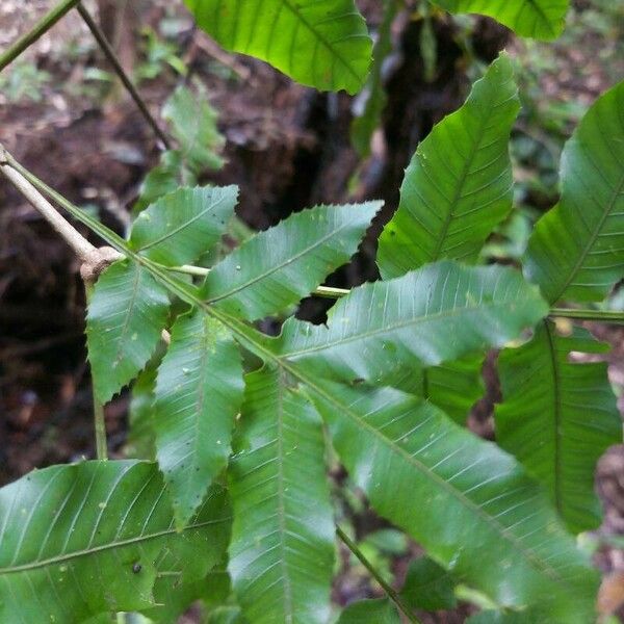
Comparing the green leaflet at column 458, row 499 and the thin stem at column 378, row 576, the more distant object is the thin stem.
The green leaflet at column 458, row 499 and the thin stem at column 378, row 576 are 9.3 cm apart.
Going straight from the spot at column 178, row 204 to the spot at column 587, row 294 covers 18.3 cm.
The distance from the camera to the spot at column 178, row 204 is 44.9 cm.
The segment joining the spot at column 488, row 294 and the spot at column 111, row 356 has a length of 15.7 cm.
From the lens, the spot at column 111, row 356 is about 41.7 cm away.
